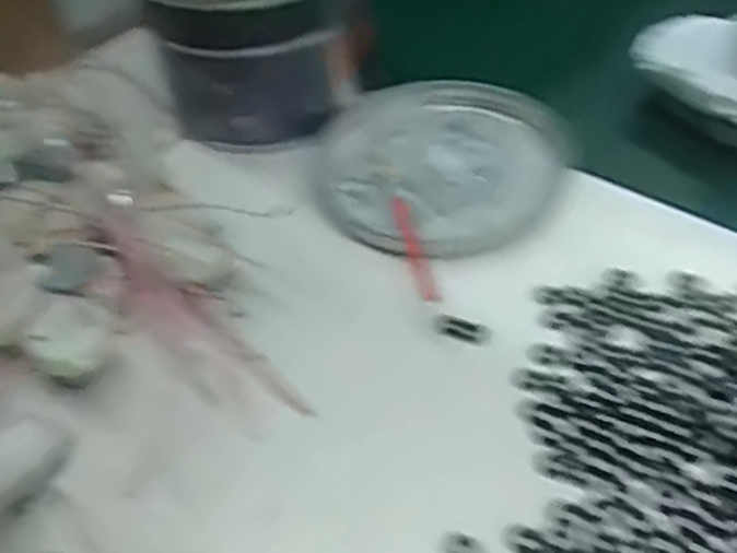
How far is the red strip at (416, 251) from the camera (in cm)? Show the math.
Edges: (395, 197), (432, 302)
True size ≈ 5.1 cm
Size in the image = √((432 - 395)² + (302 - 197)²) = 111 px
Focal length ≈ 780 px
Depth = focal length × true size / size in the image = 780 × 5.1 / 111 = 35.8 cm
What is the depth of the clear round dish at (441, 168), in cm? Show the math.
Edges: (315, 168), (566, 168)
True size ≈ 13.3 cm
Size in the image = 566 - 315 = 251 px
Depth = focal length × true size / size in the image = 780 × 13.3 / 251 = 41.3 cm
